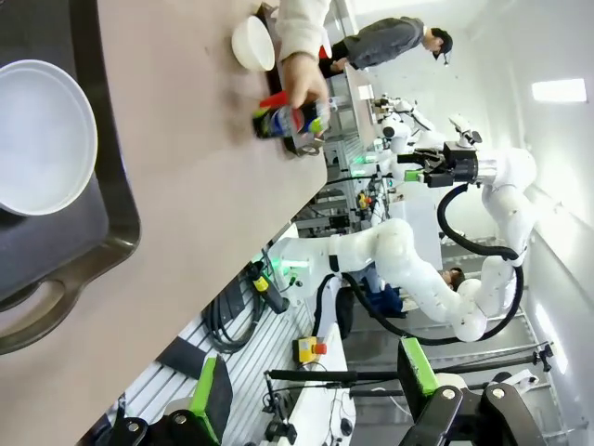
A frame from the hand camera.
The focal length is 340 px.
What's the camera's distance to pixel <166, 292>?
~0.4 metres

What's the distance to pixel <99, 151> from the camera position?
~0.3 metres

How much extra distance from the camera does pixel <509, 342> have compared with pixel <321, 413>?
~1.9 metres

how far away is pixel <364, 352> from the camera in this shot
~3.4 metres

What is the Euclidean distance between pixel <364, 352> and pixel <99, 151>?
~3.6 metres

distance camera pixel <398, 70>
~3.8 metres

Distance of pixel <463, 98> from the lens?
~3.7 metres

